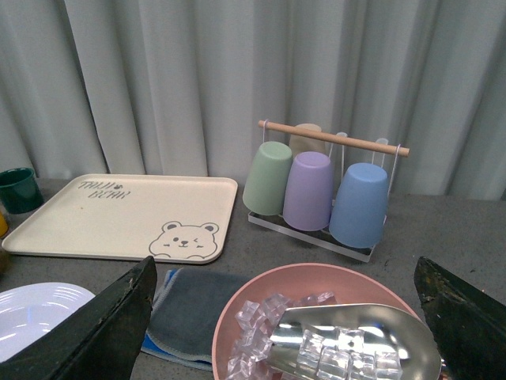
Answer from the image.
In image space, the end effector points at the grey cloth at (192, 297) after moving down.
In image space, the end effector points at the pink bowl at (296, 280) after moving down.
With respect to the fingers, the grey cloth is located on the left.
The left/right displacement of the pink bowl relative to the tool tip is four centimetres to the right.
Ignoring sideways offset, the grey cloth is ahead of the fingertips along the approach axis by twenty-two centimetres.
